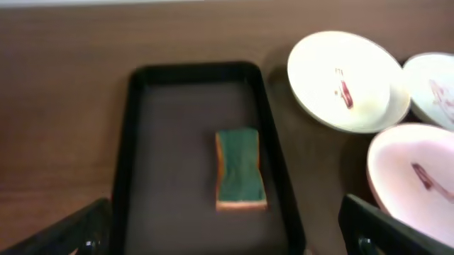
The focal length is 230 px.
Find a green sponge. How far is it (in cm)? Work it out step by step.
Position in the image: (240, 168)
Opposite edges: (239, 129), (241, 209)
Apparent size = √((241 − 239)² + (209 − 129)²) = 80 px
Real size ≈ 9.5 cm
Distance = focal length × real size / apparent size = 230 × 9.5 / 80 = 27.3 cm
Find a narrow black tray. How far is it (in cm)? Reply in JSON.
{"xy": [142, 148], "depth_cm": 29.9}
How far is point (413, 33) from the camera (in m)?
0.48
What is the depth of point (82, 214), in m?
0.08
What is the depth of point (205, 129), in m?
0.32
